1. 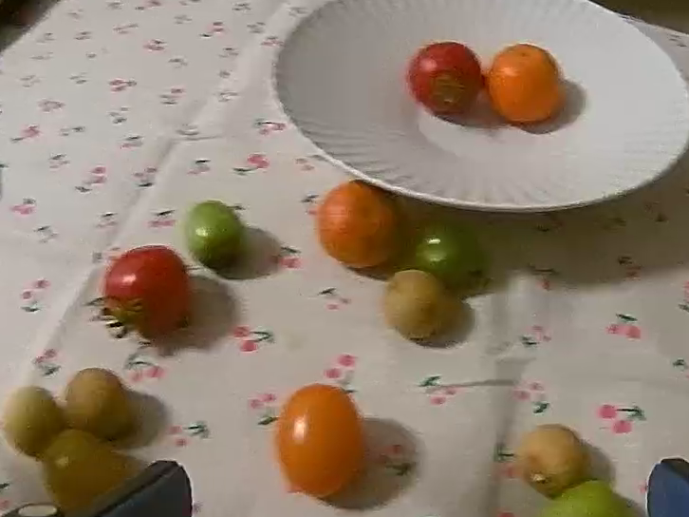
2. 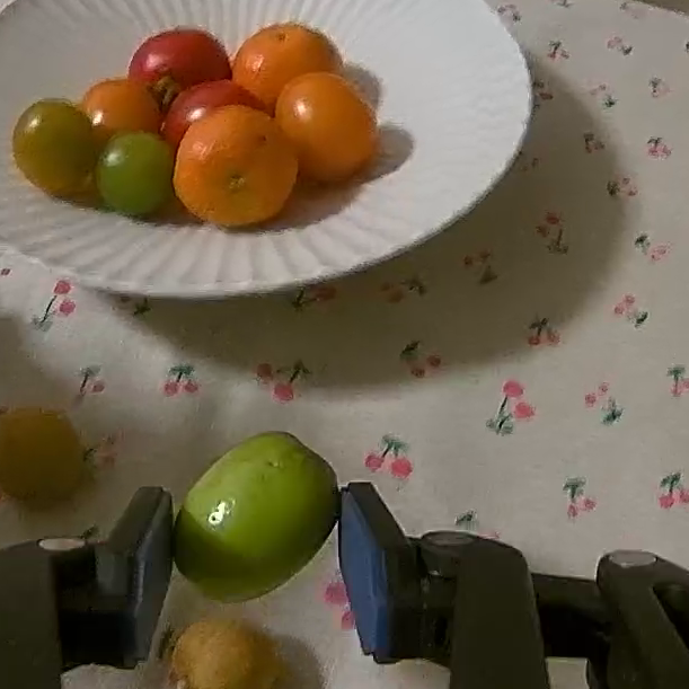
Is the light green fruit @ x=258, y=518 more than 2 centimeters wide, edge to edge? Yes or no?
Yes
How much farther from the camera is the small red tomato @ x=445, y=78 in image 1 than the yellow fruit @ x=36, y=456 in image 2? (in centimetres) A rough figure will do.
12 centimeters
